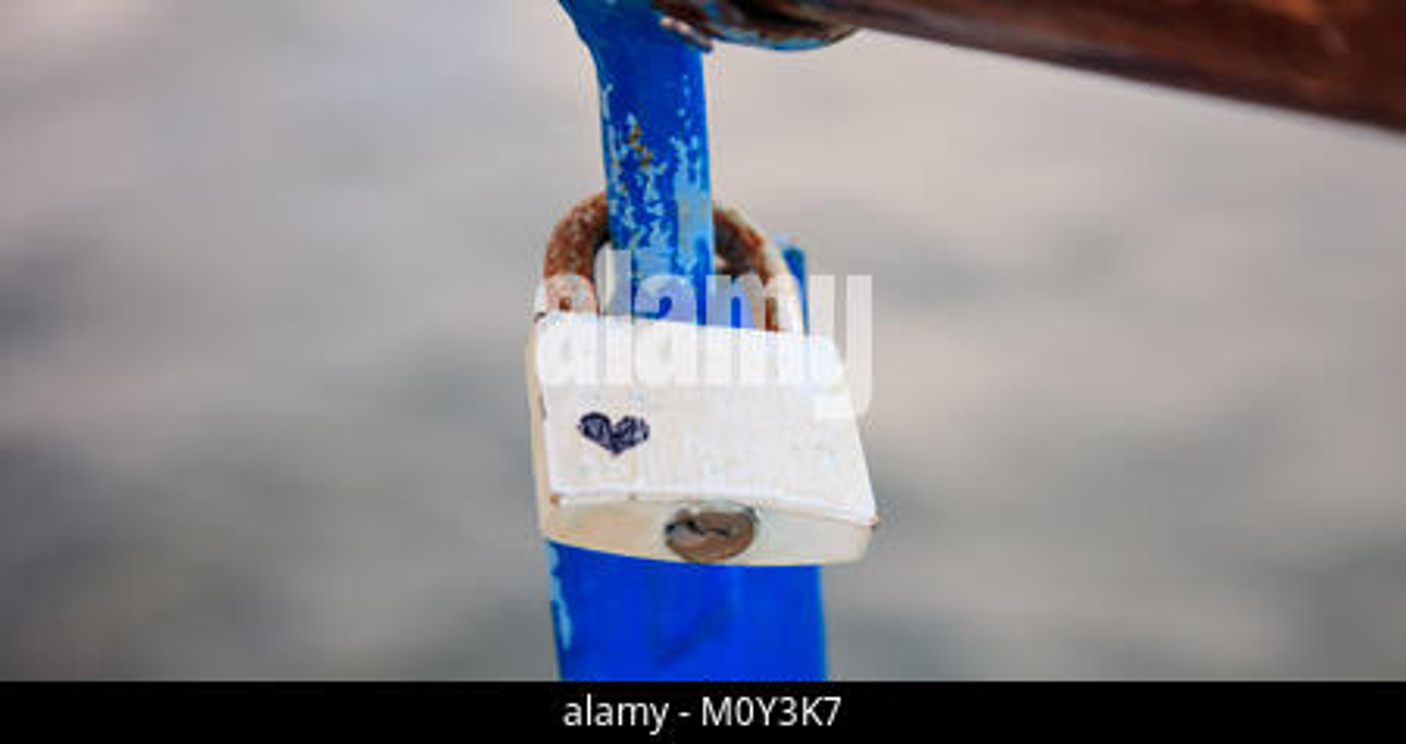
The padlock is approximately 4.0 cm in width.
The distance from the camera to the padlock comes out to 25.3 cm.
